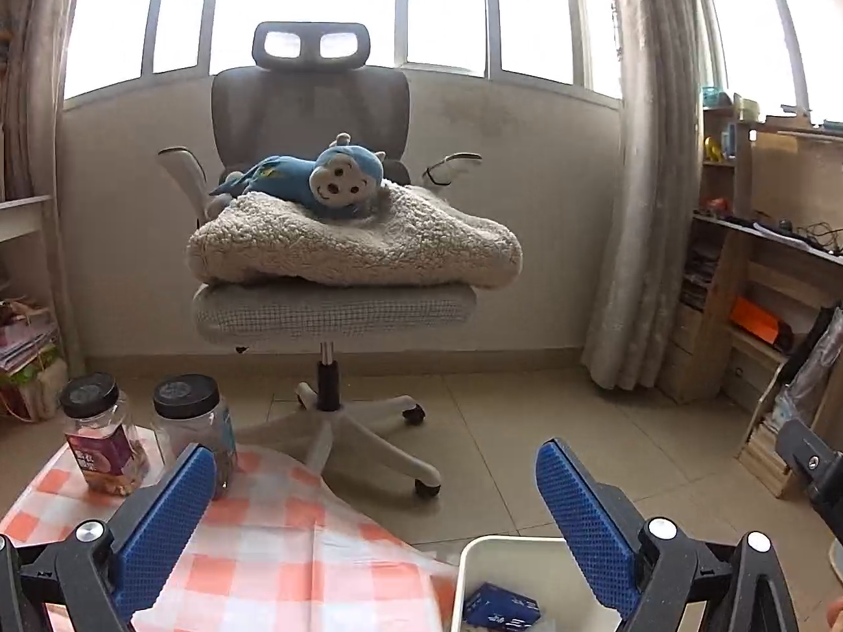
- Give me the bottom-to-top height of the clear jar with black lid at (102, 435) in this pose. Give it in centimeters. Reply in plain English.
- It stands 16.6 centimeters high.
